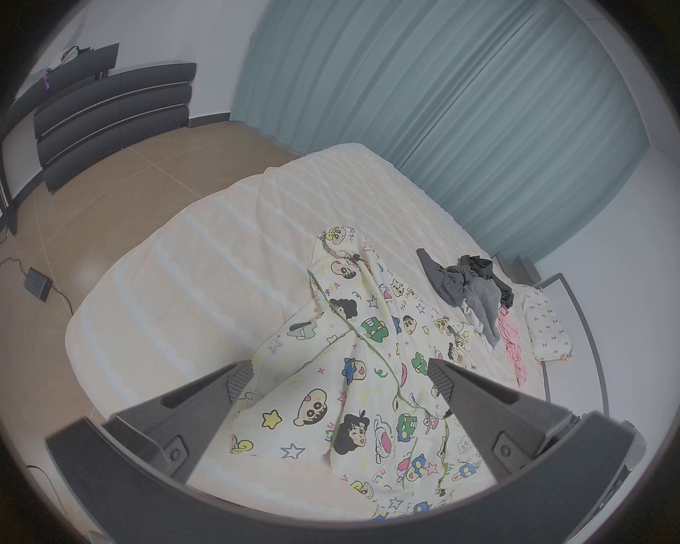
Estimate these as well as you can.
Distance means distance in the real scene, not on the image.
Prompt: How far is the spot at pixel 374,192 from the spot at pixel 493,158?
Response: 1.174 m

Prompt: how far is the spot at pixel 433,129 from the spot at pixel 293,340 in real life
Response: 1.524 m

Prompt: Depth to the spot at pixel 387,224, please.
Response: 0.567 m

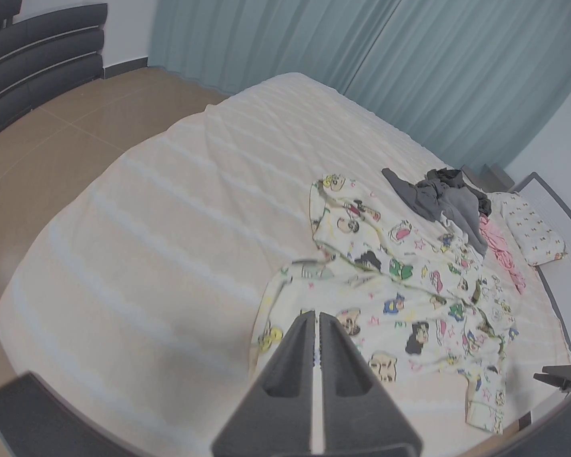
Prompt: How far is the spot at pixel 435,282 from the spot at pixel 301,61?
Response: 1.518 m

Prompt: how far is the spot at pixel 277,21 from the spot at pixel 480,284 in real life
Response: 1.744 m

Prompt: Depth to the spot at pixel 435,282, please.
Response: 0.332 m

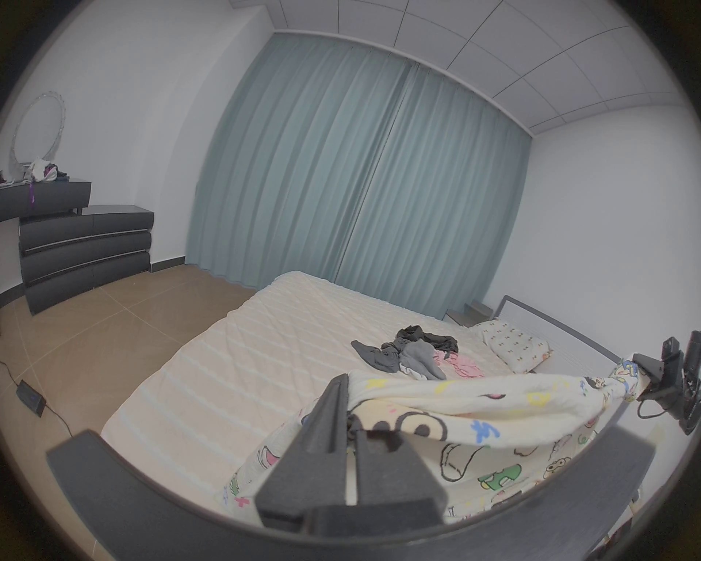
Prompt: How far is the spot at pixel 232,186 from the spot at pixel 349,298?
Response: 1.537 m

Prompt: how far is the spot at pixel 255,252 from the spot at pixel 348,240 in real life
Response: 0.912 m

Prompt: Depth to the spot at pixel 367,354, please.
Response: 0.708 m

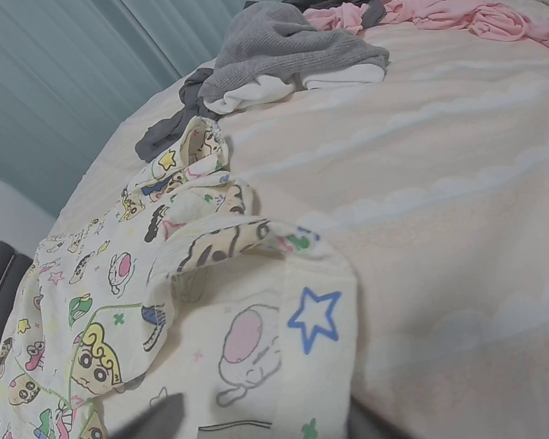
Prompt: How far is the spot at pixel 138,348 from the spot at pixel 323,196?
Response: 0.146 m

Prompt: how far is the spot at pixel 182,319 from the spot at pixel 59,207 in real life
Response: 2.344 m

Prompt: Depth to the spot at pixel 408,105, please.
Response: 0.182 m

